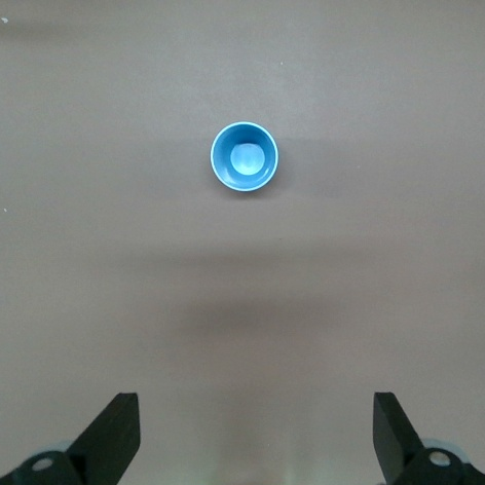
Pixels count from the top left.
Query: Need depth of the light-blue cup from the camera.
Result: 53.1 centimeters
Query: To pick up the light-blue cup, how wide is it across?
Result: 8.5 centimeters
